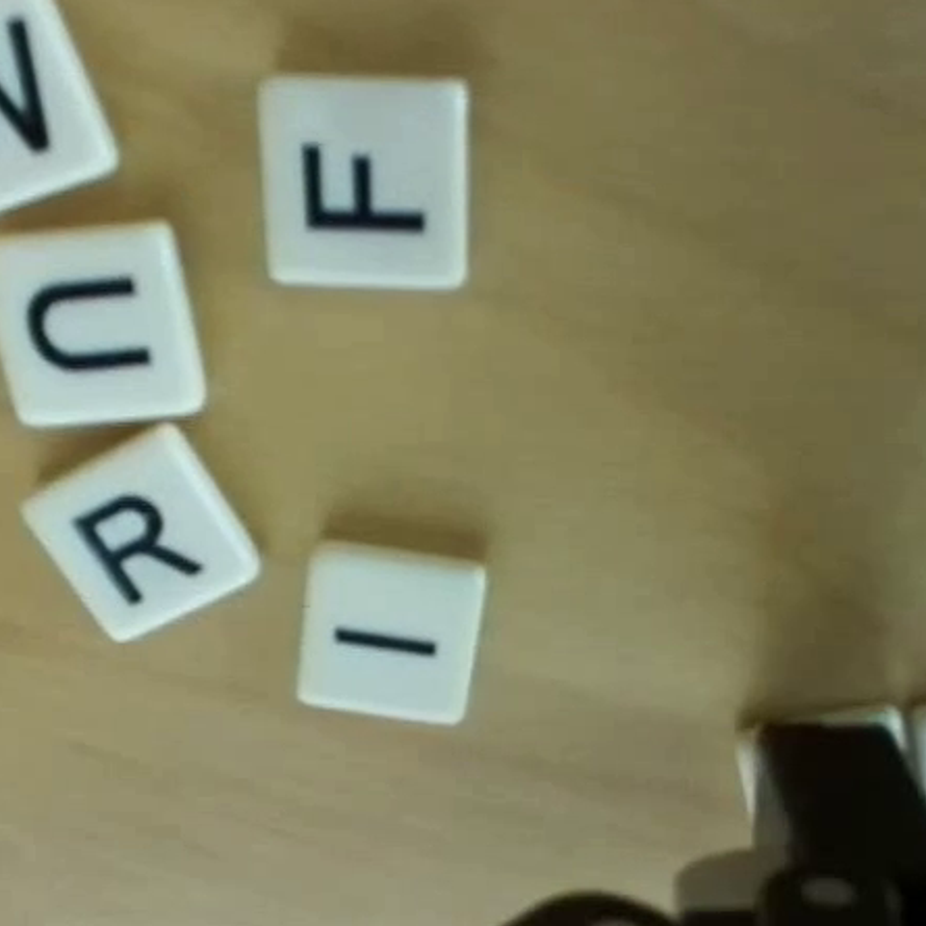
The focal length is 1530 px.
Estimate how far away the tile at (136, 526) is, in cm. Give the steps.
Physical size ≈ 1.9 cm
Opposite edges: (94, 461), (192, 613)
Size in pixels = √((192 − 94)² + (613 − 461)²) = 181 px
Depth = focal length × physical size / size in pixels = 1530 × 1.9 / 181 = 16.1 cm
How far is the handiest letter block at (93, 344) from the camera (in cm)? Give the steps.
Physical size ≈ 1.9 cm
Opposite edges: (81, 229), (102, 421)
Size in pixels = √((102 − 81)² + (421 − 229)²) = 193 px
Depth = focal length × physical size / size in pixels = 1530 × 1.9 / 193 = 15.1 cm
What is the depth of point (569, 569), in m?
0.165
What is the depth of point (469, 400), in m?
0.156
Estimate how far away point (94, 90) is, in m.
0.142
